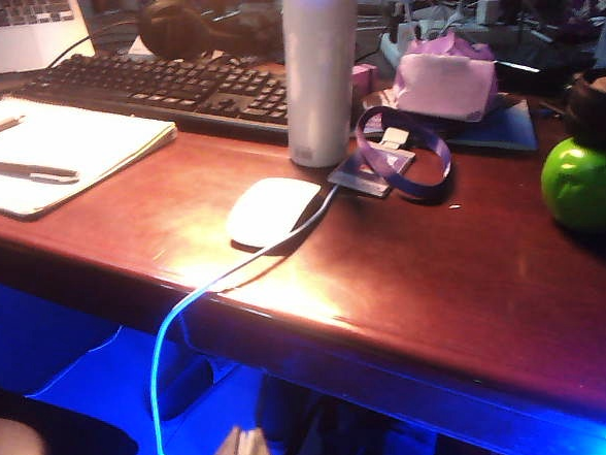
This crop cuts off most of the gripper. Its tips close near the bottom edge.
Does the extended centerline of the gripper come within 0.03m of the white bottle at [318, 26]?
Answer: no
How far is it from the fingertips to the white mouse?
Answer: 0.318m
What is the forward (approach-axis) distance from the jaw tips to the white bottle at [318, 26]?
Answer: 0.391m
